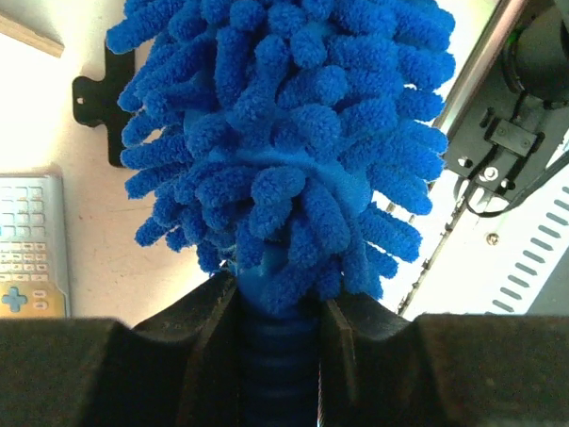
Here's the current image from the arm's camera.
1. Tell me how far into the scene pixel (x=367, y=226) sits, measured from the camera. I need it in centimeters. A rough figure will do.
11 centimeters or so.
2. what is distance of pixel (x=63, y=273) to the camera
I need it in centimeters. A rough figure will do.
The depth is 31 centimeters.
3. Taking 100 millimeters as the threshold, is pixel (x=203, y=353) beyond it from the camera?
No
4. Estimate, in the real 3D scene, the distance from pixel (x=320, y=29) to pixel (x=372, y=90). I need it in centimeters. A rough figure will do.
2 centimeters
